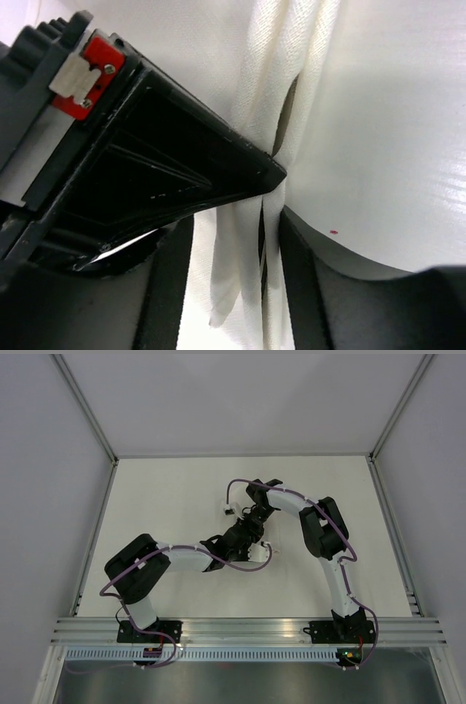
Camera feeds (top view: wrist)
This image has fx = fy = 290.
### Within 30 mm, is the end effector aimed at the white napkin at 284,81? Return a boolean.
false

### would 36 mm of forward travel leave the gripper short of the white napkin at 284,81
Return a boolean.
false

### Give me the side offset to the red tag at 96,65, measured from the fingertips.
left by 31 mm

